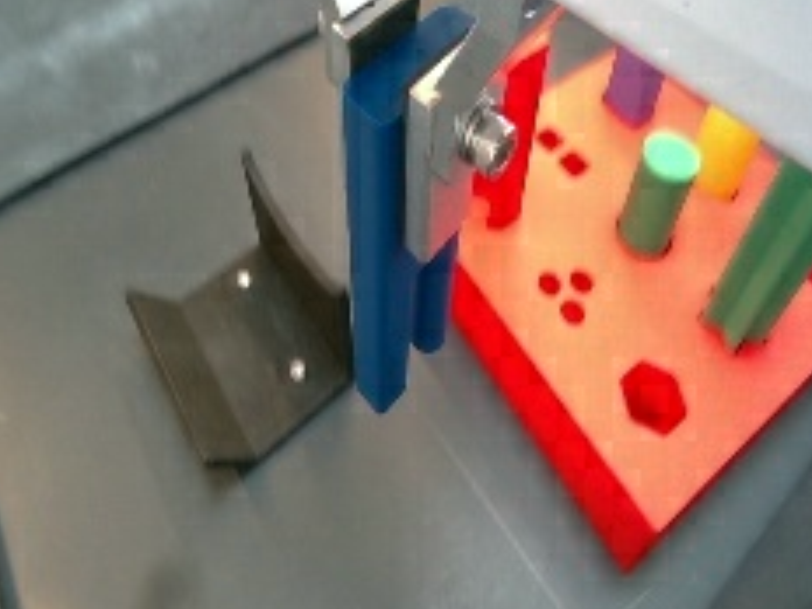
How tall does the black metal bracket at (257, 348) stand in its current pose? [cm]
about 6.0 centimeters
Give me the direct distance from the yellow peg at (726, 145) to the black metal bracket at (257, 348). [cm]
about 32.5 centimeters
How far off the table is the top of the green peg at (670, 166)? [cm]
about 10.0 centimeters
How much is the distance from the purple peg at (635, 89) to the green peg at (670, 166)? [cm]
about 9.8 centimeters
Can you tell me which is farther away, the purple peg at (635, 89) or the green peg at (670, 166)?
the purple peg
